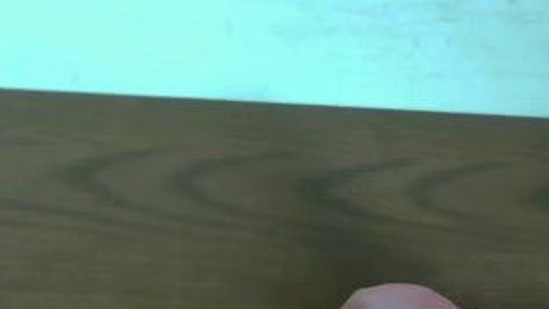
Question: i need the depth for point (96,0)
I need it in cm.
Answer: 49.2 cm.

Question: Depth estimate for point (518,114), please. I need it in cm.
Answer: 54.7 cm.

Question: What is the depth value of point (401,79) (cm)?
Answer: 52.7 cm.

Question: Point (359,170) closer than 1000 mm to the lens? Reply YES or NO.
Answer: YES.

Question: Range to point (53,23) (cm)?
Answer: 51.4 cm.

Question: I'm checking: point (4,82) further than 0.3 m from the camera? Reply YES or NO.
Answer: YES.

